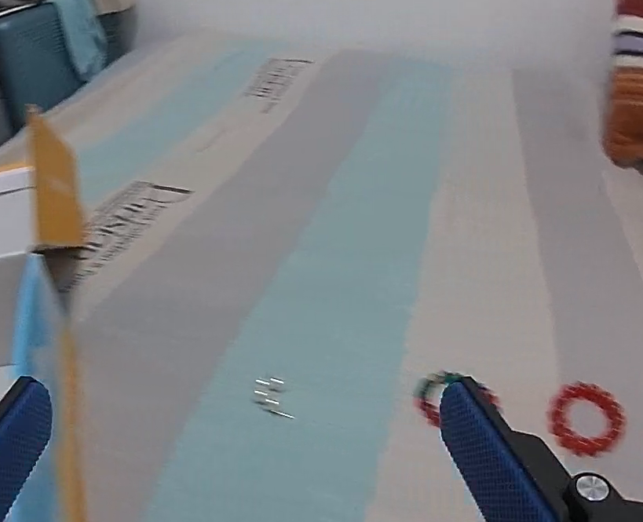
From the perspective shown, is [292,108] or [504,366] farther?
[292,108]

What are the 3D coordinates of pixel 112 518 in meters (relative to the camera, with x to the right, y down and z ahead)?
(-0.139, 0.183, 0.280)

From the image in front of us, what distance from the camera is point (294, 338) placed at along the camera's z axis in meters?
0.431

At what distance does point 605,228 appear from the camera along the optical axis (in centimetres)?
60.8

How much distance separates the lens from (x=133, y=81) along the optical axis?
100.9 centimetres

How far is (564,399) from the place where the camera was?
0.371 m

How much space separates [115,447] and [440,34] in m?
1.137

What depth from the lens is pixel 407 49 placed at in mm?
1131

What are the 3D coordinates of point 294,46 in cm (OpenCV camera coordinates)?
(-5.6, -54.3, 114.4)

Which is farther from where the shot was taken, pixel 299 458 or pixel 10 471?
pixel 299 458

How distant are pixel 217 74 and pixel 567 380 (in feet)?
3.127

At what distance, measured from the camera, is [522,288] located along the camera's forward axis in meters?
0.500

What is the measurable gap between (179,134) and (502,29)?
821 millimetres

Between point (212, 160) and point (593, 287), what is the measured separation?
1.912ft

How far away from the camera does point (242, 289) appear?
0.487m

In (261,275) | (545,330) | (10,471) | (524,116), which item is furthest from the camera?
(524,116)

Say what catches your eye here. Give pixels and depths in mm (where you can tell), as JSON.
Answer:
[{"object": "multicolour bracelet", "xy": [435, 394]}, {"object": "earrings", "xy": [272, 396], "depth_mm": 376}, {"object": "red bracelet", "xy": [588, 417]}]

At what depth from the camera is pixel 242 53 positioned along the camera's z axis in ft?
3.669
